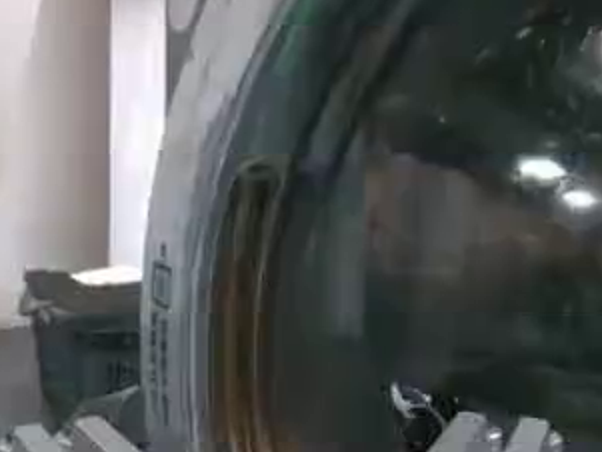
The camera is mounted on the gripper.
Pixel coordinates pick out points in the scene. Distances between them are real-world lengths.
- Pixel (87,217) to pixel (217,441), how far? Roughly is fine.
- About 3020 mm apart.
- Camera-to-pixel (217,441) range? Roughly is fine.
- Around 319 mm.
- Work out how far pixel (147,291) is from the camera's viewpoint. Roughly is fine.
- 343 mm or so.
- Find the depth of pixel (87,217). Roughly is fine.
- Pixel (87,217) sits about 3156 mm away.
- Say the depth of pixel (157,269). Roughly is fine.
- About 333 mm.
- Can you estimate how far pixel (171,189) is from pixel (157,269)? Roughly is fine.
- Best guess: 43 mm.
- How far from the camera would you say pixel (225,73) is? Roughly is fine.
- Roughly 284 mm.
